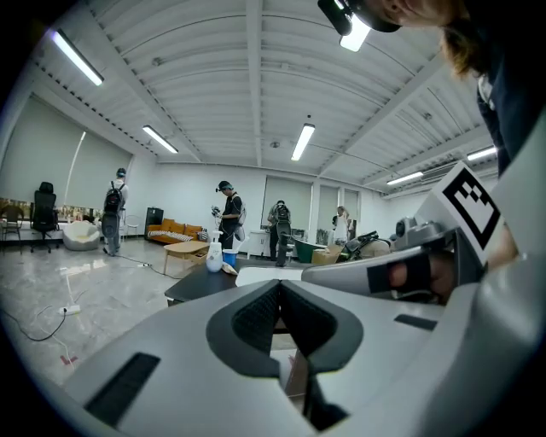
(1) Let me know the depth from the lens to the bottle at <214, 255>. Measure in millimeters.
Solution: 484 millimeters, roughly.
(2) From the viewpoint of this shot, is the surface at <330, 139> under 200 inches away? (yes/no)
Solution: Yes
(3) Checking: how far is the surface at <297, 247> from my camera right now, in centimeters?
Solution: Depth: 361.5 centimeters.
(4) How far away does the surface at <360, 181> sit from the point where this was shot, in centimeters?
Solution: It's roughly 408.1 centimeters from the lens.
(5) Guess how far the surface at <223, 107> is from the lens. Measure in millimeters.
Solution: Roughly 1794 millimeters.
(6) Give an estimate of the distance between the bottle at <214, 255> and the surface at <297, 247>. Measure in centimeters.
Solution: Roughly 333.4 centimeters.
